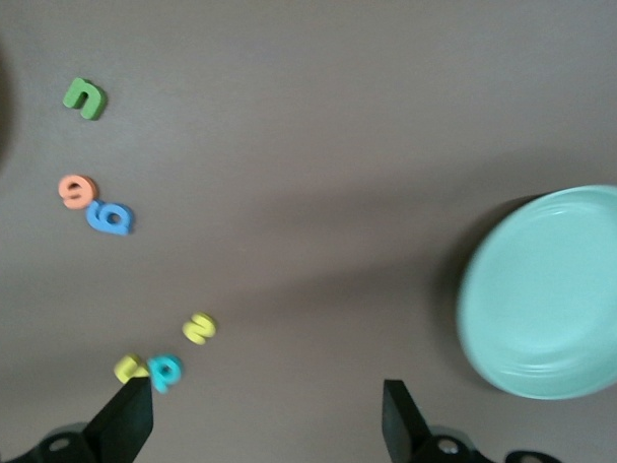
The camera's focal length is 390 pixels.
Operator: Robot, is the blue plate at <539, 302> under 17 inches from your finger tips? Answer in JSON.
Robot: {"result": true}
